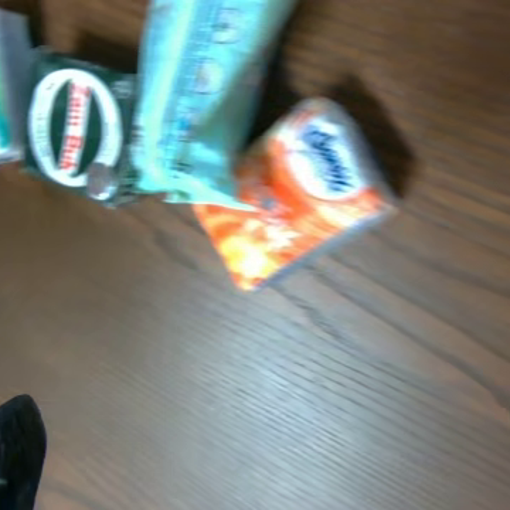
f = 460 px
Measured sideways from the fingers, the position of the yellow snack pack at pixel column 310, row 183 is 1.7 centimeters right.
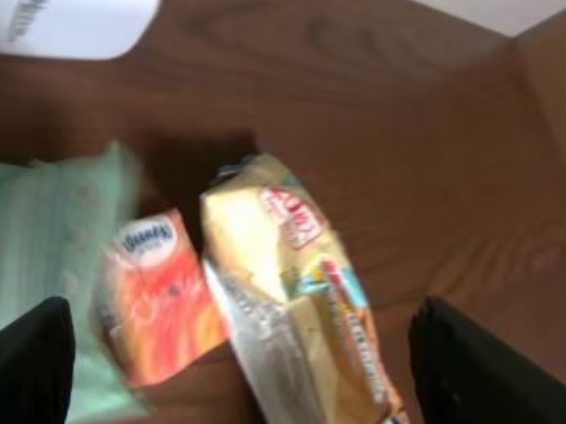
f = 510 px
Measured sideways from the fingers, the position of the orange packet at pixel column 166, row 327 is 3.3 centimeters left.
